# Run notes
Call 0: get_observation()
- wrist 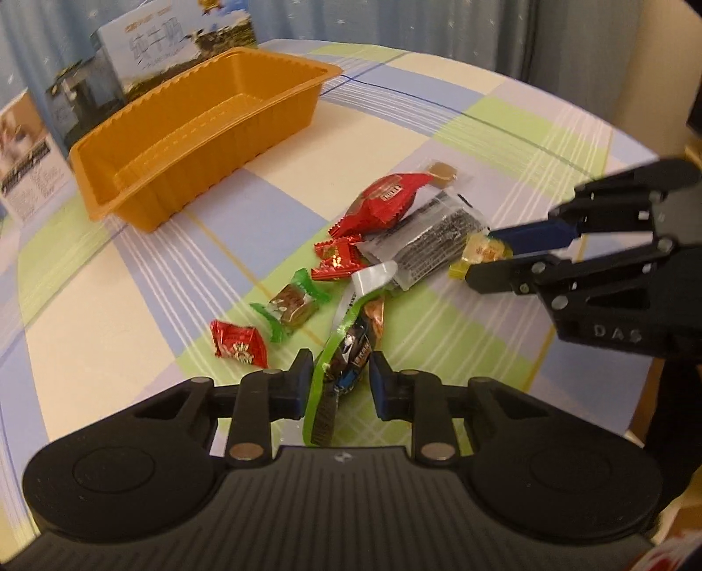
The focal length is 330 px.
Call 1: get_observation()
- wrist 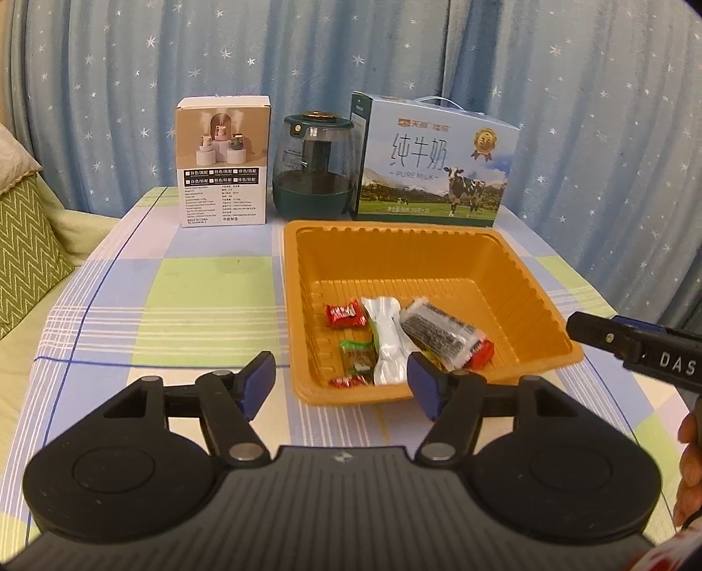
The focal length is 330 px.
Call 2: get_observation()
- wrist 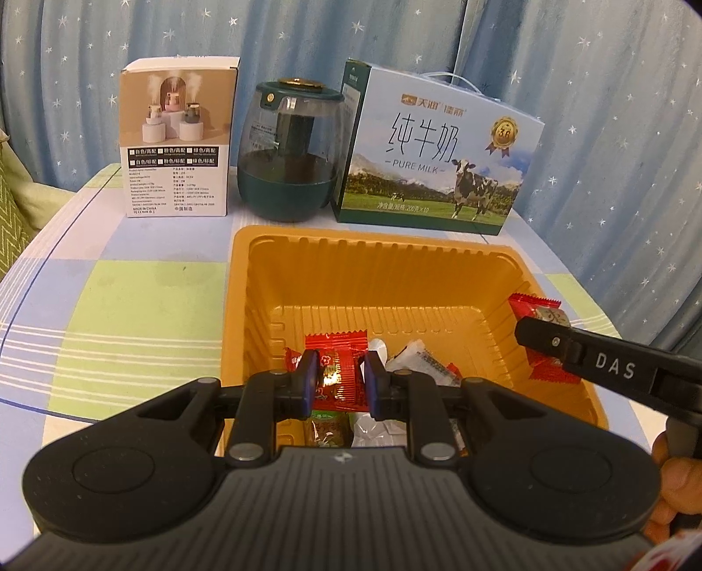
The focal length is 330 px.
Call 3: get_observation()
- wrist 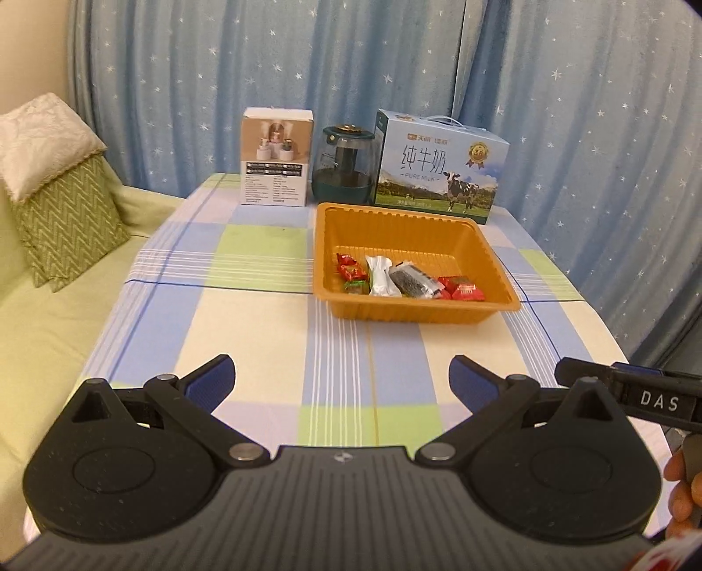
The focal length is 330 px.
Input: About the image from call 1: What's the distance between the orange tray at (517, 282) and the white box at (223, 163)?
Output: ~41.5cm
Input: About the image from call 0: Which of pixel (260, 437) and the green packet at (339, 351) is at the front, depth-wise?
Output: pixel (260, 437)
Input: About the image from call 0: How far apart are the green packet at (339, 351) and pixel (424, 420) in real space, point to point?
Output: ~8.6cm
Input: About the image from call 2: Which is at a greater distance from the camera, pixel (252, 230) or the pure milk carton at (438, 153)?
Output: the pure milk carton at (438, 153)
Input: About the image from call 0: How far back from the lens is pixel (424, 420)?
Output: ~7.3cm
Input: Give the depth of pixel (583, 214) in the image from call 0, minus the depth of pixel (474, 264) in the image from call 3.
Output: -36.3cm
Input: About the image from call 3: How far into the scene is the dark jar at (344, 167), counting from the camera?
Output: ~61.9cm
